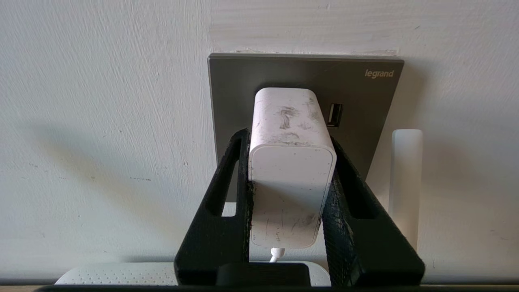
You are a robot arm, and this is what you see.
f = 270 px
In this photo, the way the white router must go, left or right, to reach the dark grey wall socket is right.
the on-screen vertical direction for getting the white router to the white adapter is up
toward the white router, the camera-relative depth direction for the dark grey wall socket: farther
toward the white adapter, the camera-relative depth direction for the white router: closer
